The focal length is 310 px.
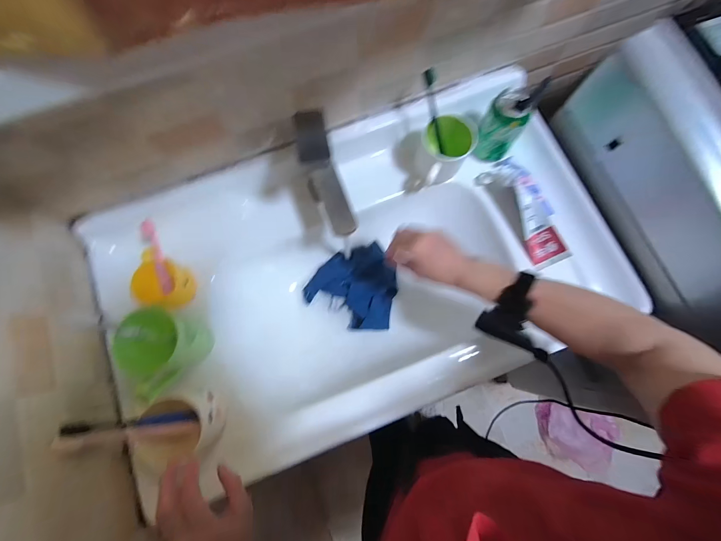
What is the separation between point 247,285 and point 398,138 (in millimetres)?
380

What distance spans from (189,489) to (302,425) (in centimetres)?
18.8

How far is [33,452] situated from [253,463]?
0.242 m

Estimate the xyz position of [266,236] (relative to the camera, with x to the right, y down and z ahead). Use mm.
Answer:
(-172, -62, 572)

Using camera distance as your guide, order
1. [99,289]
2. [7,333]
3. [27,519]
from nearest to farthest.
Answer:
[27,519]
[7,333]
[99,289]

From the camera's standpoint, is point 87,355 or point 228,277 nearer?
point 87,355

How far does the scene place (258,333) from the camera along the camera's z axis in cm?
57.9

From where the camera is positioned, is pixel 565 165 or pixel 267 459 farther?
pixel 565 165

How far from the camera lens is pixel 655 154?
42.7 cm

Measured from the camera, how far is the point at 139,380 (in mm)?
399

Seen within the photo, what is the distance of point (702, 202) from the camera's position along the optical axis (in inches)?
15.54

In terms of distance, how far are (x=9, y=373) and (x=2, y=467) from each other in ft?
0.294

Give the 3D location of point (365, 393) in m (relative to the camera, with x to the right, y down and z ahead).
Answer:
(0.008, 0.193, 0.490)

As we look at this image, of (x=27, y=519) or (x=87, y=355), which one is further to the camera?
(x=87, y=355)

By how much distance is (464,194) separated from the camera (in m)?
0.579

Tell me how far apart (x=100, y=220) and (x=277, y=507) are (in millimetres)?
745

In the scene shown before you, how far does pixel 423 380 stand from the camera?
0.475 meters

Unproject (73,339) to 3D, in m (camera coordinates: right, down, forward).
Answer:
(-0.384, 0.092, 0.418)

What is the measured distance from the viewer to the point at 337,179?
18.43 inches

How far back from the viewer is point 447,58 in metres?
0.462

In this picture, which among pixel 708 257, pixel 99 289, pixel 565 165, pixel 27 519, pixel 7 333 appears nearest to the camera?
pixel 27 519

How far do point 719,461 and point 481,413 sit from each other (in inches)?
45.00

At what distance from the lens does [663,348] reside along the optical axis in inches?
11.17
